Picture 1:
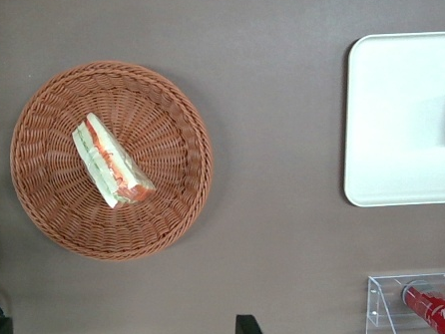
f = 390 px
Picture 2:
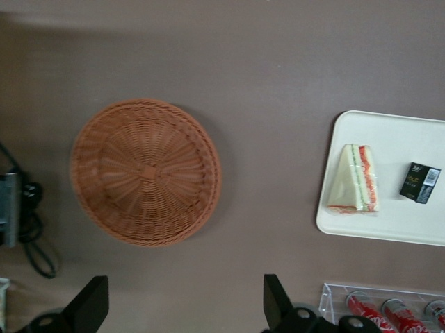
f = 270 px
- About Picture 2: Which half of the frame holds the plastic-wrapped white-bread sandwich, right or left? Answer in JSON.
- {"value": "right"}
